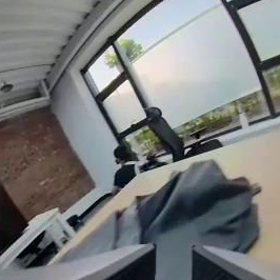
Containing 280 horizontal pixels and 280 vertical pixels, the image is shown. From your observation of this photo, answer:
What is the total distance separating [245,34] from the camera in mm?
1466

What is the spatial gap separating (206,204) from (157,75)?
93.40 inches

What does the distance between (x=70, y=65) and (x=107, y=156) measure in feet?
5.734

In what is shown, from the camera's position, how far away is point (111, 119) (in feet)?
10.081

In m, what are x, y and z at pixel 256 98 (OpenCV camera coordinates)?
(1.412, -0.586, 1.659)

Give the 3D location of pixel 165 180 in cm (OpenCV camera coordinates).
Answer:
(9.1, 14.6, 55.6)

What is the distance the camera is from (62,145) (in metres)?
3.398

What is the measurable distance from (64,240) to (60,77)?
293.5 cm

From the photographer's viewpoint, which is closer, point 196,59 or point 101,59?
point 196,59

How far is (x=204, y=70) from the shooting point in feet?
6.329

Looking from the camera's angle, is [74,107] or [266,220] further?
[74,107]

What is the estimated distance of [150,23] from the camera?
83.06 inches

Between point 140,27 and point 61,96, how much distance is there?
194.7 centimetres

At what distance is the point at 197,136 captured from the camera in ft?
6.139

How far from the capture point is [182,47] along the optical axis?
199.3cm

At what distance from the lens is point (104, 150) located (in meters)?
3.054

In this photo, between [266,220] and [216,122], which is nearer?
[266,220]

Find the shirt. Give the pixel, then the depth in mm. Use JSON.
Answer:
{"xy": [198, 207], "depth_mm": 211}
